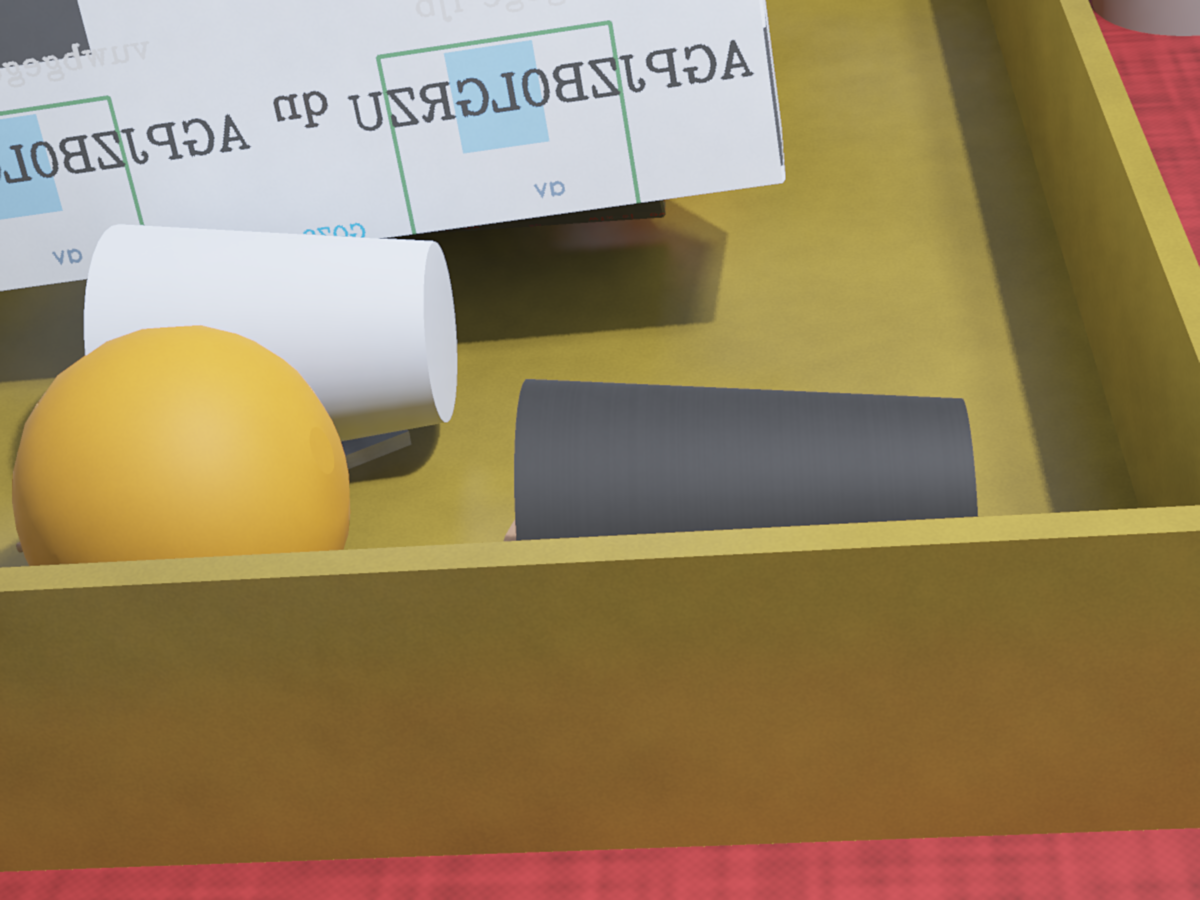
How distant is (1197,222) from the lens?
1.983ft

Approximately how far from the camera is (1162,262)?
0.438 m

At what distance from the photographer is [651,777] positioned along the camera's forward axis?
15.66 inches

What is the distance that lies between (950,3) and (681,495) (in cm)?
41.4

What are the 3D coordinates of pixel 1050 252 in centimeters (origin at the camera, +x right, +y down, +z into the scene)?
(13.5, -5.9, 59.2)

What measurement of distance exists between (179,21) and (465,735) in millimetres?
228

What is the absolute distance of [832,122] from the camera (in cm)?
68.2

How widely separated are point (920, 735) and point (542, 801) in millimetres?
78

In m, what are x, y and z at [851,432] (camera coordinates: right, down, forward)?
(0.053, -0.004, 0.413)

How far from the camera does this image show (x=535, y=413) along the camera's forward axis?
1.371 ft

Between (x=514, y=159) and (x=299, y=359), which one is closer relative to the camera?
(x=299, y=359)

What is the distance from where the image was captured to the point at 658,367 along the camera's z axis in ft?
1.838

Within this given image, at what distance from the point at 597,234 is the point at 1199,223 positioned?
18.6 cm

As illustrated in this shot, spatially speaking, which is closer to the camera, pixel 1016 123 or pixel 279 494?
pixel 279 494

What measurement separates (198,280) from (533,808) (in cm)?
17.2

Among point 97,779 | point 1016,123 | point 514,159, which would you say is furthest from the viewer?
point 1016,123

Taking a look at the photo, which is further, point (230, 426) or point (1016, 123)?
point (1016, 123)

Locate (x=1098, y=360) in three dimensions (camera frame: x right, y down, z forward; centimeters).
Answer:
(13.5, -2.4, 53.4)

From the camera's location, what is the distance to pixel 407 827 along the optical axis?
1.342ft

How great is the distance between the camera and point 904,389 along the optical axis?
538mm

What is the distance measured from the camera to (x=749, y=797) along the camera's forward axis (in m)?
0.399

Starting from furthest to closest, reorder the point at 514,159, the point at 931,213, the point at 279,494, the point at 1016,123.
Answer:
1. the point at 1016,123
2. the point at 931,213
3. the point at 514,159
4. the point at 279,494
